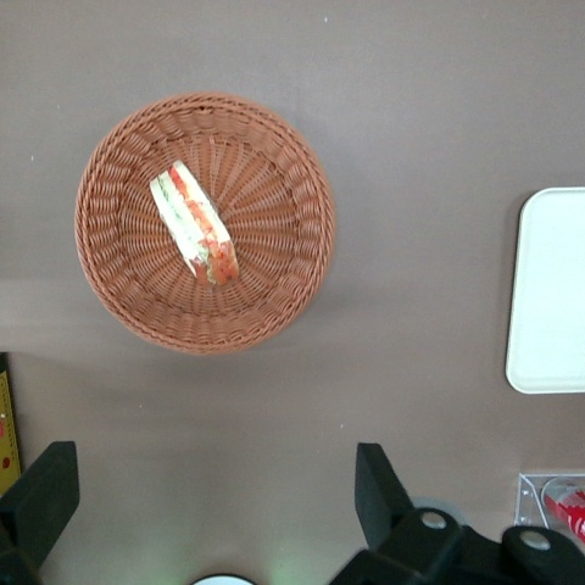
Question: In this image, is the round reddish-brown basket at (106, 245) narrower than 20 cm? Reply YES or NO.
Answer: NO

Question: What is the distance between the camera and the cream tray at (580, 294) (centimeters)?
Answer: Approximately 60.0 cm

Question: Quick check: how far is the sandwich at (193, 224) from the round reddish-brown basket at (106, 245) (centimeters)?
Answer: Approximately 14.2 cm

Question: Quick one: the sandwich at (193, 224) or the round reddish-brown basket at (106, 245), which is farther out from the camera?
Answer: The round reddish-brown basket

